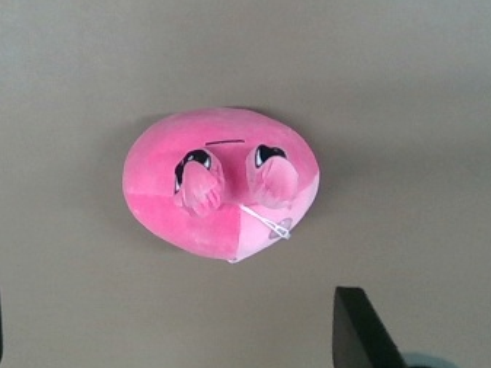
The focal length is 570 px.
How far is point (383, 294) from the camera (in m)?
0.66
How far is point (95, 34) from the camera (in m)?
0.62
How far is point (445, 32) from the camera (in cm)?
62.8
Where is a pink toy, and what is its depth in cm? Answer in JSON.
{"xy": [238, 200], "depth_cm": 51.0}
